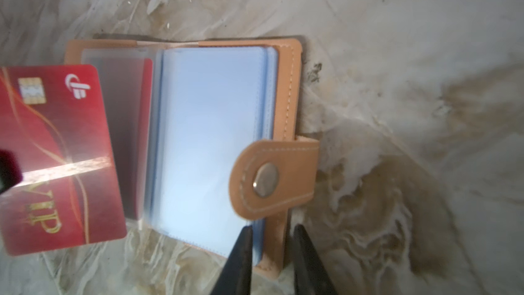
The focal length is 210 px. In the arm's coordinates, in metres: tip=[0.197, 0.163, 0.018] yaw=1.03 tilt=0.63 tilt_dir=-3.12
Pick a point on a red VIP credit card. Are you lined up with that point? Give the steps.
Red VIP credit card: at (42, 113)
Spot straight below the gripper: (276, 235)
Offset right in the picture ≈ -0.096 m
Offset up in the picture ≈ 0.052 m
Picture right, in the arm's axes = (cos(yaw), sin(yaw)) = (cos(1.03), sin(1.03)) = (0.515, 0.857)
Picture up, in the arm's axes = (-sin(yaw), cos(yaw)) = (-0.857, 0.515)
Move = offset right × picture right + offset up × picture up = -0.096 × (0.515, 0.857) + 0.052 × (-0.857, 0.515) = (-0.094, -0.055) m
Goal = tip + move = (0.197, 0.163) + (-0.094, -0.055) = (0.103, 0.108) m
Distance to move = √((-0.094)² + (-0.055)²) = 0.109 m
Lined up (within 0.02 m)? 0.109 ≥ 0.02, so no
